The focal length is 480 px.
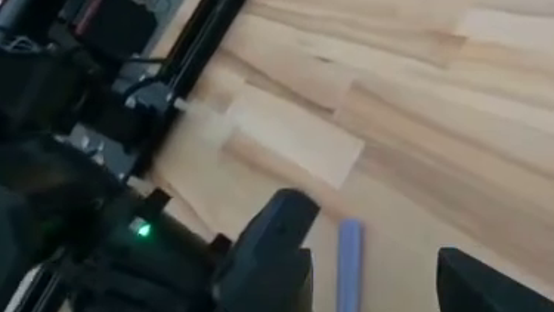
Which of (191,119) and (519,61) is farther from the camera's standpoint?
(191,119)

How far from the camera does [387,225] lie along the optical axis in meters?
0.31

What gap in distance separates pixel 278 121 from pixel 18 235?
29.3cm

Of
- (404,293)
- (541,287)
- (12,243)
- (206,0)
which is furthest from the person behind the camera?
(206,0)

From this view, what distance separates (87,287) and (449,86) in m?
0.25

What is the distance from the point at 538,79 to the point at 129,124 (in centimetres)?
45.4

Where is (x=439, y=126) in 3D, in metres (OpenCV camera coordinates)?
(0.109, -0.020, 0.311)

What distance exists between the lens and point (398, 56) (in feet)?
1.21

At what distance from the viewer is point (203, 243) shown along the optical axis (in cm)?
27.3

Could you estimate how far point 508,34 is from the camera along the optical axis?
0.30 metres

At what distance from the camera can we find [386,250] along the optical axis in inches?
11.82

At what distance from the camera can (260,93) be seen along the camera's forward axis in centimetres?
49.0

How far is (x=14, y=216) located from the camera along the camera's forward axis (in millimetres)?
174

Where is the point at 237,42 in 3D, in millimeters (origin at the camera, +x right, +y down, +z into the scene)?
(-44, -131, 574)

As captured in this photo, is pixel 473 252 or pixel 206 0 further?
pixel 206 0

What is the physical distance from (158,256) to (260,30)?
354 millimetres

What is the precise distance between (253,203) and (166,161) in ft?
0.62

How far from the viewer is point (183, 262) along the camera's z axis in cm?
25.3

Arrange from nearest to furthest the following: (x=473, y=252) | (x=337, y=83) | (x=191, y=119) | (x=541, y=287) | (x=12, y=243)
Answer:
(x=12, y=243) → (x=541, y=287) → (x=473, y=252) → (x=337, y=83) → (x=191, y=119)

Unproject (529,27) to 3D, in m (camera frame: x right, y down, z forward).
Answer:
(0.161, -0.082, 0.292)

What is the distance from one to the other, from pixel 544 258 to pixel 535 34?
0.471 ft

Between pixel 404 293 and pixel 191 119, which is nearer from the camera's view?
pixel 404 293

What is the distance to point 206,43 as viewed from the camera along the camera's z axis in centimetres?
60.3
